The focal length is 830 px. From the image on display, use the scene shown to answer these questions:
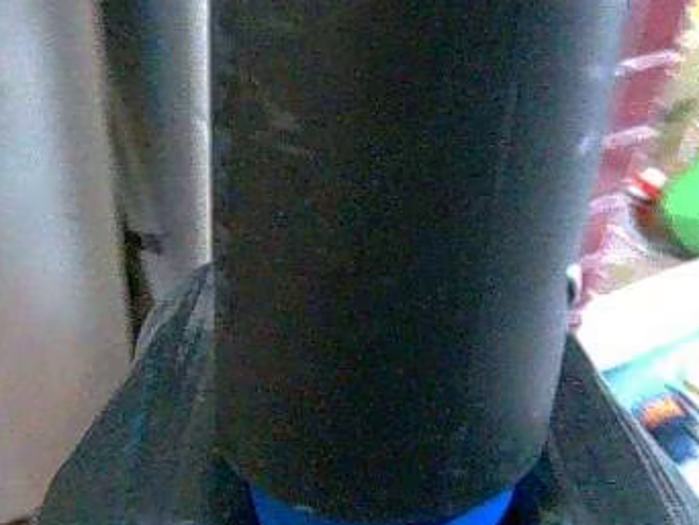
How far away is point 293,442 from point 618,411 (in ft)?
0.095

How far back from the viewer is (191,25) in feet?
2.321

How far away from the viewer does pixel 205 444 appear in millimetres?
64

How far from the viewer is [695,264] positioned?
832mm

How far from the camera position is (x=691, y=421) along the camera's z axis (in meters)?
1.109

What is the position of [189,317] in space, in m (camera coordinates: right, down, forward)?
(-0.015, 0.005, 0.075)

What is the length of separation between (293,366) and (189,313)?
0.023 meters

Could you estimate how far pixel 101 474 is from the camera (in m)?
0.062

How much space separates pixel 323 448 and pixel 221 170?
0.067ft

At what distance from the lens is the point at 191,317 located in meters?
0.075

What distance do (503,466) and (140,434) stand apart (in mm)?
28

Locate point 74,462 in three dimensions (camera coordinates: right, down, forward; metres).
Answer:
(-0.022, 0.016, 0.064)

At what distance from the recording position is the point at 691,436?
1110 millimetres

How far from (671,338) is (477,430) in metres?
0.859

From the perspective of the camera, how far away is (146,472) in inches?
2.42

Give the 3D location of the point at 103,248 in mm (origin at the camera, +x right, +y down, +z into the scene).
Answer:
(-226, -13, 731)

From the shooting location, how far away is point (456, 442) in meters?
0.058
